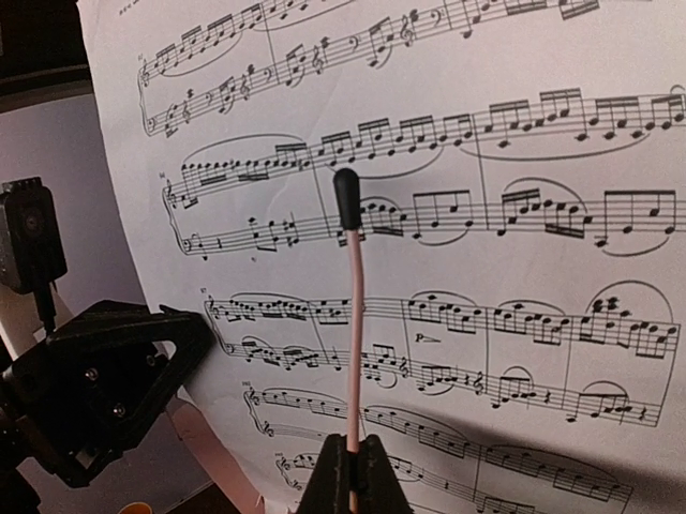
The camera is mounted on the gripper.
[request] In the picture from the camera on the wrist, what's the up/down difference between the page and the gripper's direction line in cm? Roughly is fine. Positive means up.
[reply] 8
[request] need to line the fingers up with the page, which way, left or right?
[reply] right
